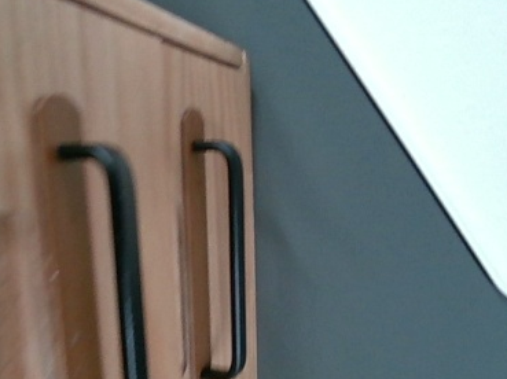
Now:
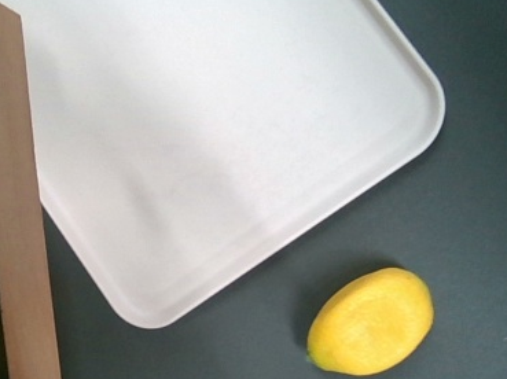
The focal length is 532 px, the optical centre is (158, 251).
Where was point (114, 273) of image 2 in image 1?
[494, 248]
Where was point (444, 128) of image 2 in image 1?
out of view
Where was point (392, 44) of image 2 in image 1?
out of view
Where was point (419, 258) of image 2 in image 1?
out of view
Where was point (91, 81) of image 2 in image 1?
[497, 42]
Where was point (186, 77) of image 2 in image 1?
out of view
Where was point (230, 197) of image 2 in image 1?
out of view
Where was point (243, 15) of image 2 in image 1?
out of view
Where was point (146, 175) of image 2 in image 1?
out of view
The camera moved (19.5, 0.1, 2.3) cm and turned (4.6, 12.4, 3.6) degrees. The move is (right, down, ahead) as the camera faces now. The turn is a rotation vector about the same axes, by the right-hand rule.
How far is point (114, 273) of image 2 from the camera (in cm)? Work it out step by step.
In image 1: (494, 248)
Lens distortion: small
With the camera's turn undone = (494, 248) rotated by (-4.6, -12.4, -3.6) degrees = (351, 273)
Parallax in x = 351 - 114 = 237 px
Pixels from centre = 351 - 158 = 193 px
Depth = (focal length * move right - pixels from centre * move ahead) / parallax = (532 * 19.5 - 193 * 2.3) / 237 = (10374 - 443.9) / 237 = 9930.1 / 237 = 41.9 cm
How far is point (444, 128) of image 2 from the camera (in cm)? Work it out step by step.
In image 1: out of view, so can't triangulate
Estimated depth: about 34.2 cm
